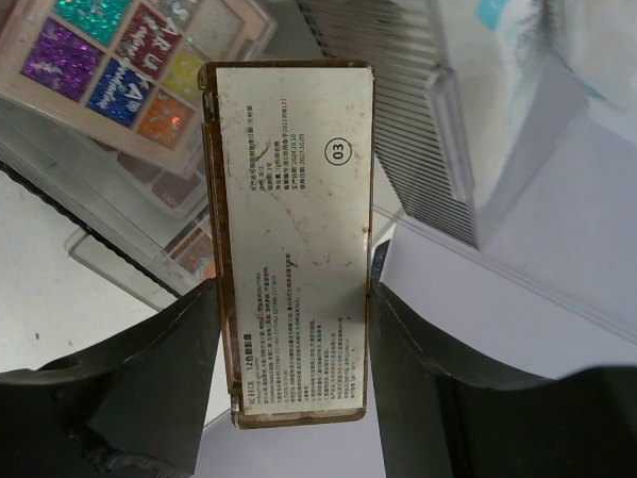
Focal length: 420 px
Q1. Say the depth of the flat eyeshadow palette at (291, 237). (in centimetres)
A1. ~13.2 centimetres

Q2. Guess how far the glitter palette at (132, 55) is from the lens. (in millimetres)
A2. ~131 millimetres

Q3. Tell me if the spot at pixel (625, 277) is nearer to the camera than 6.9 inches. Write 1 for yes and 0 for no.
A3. 0

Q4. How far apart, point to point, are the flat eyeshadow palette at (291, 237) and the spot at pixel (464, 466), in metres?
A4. ~0.084 metres

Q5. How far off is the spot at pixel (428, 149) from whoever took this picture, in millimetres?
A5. ~162 millimetres

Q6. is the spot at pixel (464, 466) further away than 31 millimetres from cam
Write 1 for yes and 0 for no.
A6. 1

